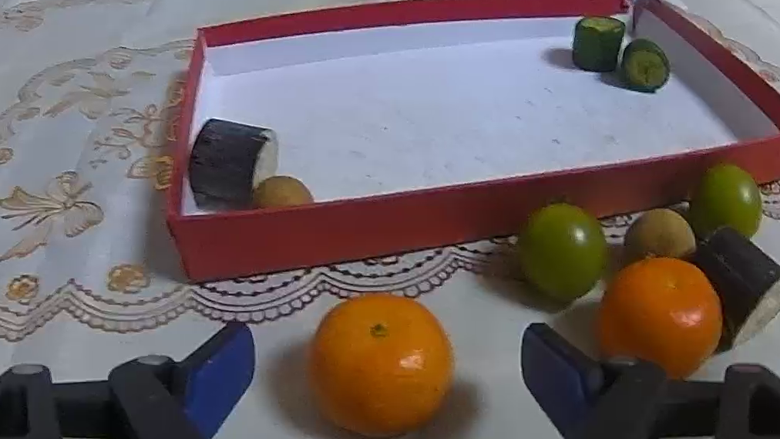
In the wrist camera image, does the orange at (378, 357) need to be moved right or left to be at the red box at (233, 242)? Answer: Left
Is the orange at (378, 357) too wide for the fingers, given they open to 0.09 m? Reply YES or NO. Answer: NO
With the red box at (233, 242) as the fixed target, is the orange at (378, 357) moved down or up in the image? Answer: Up
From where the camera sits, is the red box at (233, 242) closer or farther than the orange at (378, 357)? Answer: Farther
